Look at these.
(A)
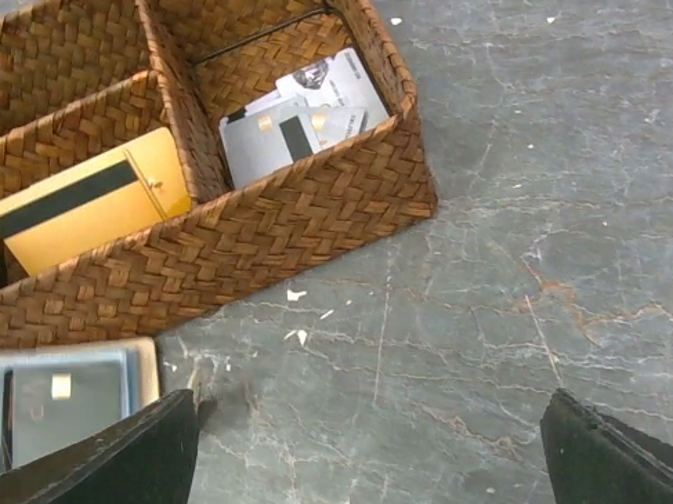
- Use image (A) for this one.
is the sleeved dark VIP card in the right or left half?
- Left.
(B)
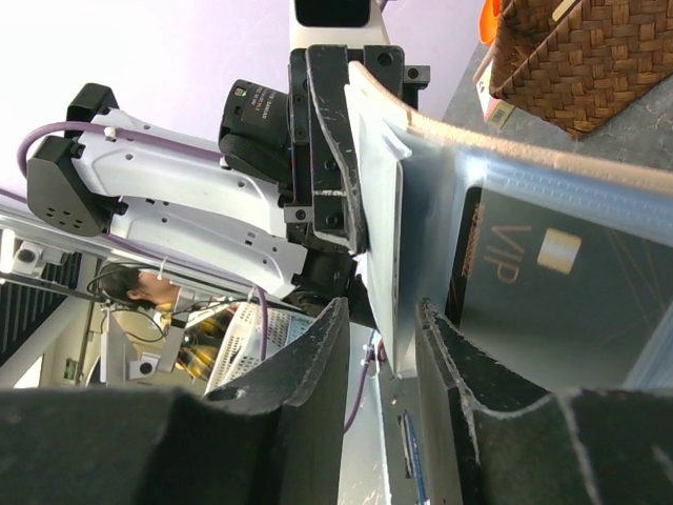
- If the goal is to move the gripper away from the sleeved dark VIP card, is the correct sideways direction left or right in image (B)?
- Left.
